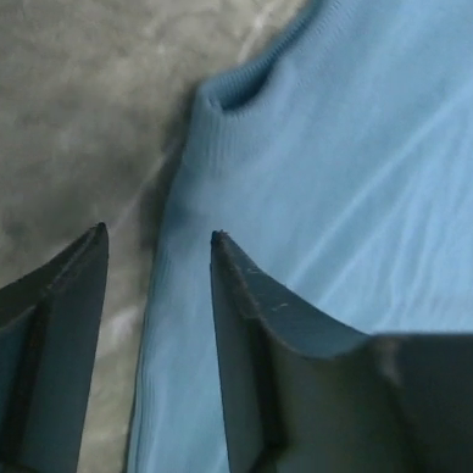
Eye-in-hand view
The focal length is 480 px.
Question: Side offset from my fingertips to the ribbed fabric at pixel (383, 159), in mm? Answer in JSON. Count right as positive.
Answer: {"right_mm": 98}

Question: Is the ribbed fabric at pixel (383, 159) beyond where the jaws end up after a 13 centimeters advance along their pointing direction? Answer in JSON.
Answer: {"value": false}

